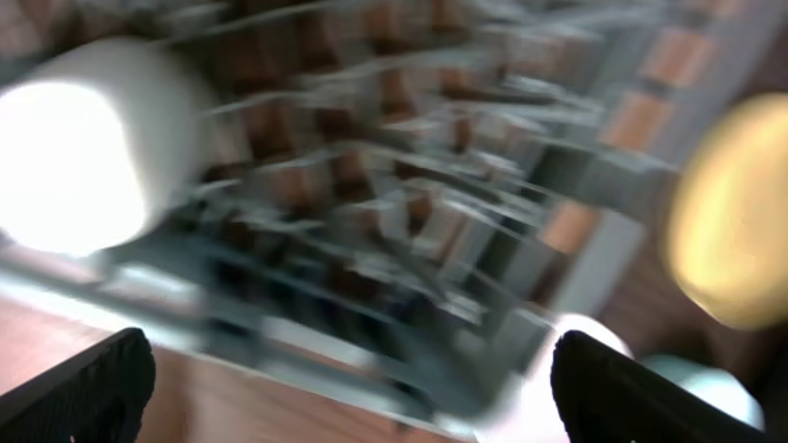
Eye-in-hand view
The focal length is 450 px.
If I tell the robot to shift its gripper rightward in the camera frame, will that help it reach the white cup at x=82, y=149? no
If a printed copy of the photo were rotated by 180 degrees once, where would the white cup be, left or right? right
